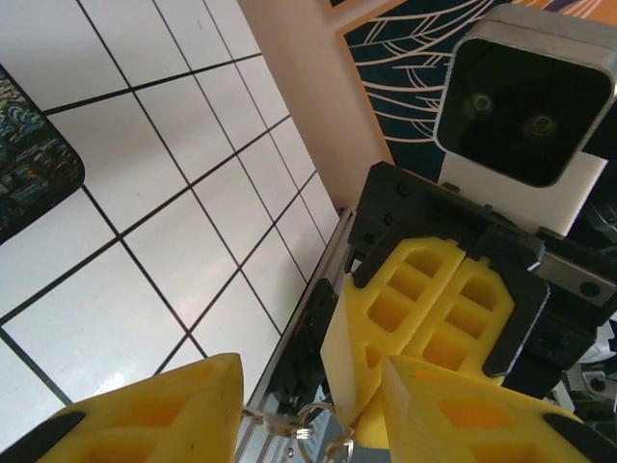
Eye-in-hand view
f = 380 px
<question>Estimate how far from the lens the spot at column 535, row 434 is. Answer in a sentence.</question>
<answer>In camera coordinates, the spot at column 535, row 434 has a depth of 5.8 centimeters.</answer>
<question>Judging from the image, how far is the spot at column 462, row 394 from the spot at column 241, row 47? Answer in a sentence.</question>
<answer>The direct distance between the spot at column 462, row 394 and the spot at column 241, row 47 works out to 55.8 centimeters.</answer>
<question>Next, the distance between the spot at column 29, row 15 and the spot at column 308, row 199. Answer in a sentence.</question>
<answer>The spot at column 29, row 15 and the spot at column 308, row 199 are 39.2 centimeters apart.</answer>
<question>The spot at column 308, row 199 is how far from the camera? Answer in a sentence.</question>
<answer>In camera coordinates, the spot at column 308, row 199 has a depth of 59.3 centimeters.</answer>
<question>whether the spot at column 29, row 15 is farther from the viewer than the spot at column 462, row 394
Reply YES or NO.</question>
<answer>YES.</answer>
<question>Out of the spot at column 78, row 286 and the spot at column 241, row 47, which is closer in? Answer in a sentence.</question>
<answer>Between the spot at column 78, row 286 and the spot at column 241, row 47, the lens is nearest to the spot at column 78, row 286.</answer>
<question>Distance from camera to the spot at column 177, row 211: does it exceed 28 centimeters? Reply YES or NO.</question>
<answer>YES.</answer>
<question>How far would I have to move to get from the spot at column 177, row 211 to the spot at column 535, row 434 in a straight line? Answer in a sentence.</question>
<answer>The spot at column 177, row 211 and the spot at column 535, row 434 sit about 33.7 centimeters from each other.</answer>
